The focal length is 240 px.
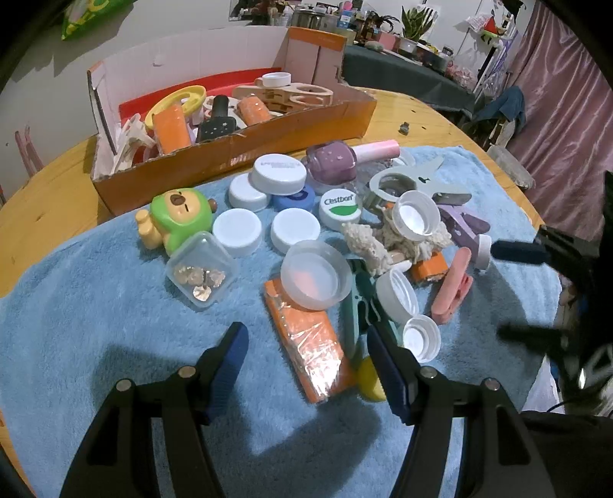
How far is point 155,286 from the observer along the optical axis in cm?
12.1

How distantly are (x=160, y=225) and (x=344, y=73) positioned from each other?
2.305ft

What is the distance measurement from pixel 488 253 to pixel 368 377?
147 mm

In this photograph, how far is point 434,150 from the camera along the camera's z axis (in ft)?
0.822

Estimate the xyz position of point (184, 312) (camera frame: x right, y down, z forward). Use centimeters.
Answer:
(-6.9, 2.6, 11.8)

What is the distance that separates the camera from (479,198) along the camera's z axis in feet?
0.771

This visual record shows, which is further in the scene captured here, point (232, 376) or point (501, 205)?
point (501, 205)

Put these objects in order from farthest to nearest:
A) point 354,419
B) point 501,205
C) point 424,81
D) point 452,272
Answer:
1. point 424,81
2. point 501,205
3. point 452,272
4. point 354,419

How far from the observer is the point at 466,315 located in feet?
0.488

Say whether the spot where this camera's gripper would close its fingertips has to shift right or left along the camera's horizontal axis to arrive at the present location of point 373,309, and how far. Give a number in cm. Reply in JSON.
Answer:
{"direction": "right", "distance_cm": 3.8}

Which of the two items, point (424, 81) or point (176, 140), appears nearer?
point (176, 140)

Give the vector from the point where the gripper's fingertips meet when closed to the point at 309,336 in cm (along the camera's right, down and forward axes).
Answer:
(0.2, 0.2, -1.2)

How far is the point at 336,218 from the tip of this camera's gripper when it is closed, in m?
0.073

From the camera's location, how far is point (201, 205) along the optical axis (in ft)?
0.405

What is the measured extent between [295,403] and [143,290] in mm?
109

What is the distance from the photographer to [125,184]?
118 millimetres

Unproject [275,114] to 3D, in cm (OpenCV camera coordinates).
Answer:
(-3.0, -14.5, 19.0)

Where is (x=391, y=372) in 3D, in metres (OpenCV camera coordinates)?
(0.032, 0.041, 0.079)

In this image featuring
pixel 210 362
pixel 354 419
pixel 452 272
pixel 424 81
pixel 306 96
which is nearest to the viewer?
pixel 210 362

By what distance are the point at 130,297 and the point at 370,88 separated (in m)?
0.550

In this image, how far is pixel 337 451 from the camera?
96mm

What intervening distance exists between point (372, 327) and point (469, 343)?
9.9 centimetres

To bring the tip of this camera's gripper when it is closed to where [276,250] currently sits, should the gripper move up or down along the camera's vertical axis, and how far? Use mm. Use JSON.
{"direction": "up", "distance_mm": 45}

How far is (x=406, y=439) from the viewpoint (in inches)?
4.01

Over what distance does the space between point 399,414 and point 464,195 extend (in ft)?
0.613

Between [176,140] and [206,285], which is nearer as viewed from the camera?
[206,285]

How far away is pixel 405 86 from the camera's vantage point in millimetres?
651
